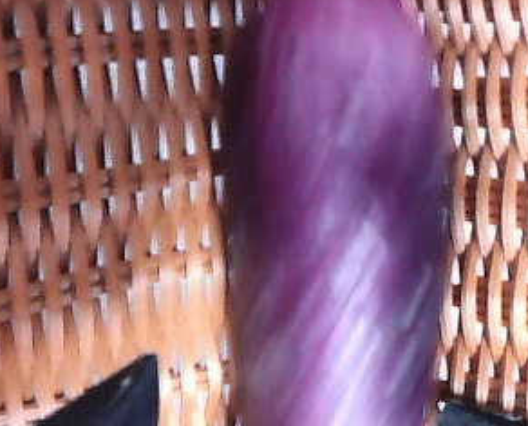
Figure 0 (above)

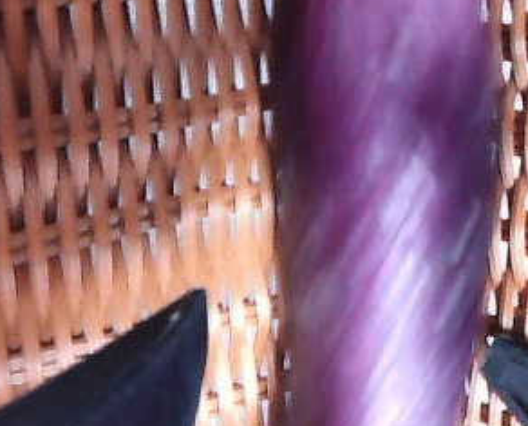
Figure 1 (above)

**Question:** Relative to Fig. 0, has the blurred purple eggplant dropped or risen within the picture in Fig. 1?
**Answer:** risen

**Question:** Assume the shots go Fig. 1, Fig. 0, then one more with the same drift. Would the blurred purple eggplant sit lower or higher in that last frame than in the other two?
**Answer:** lower

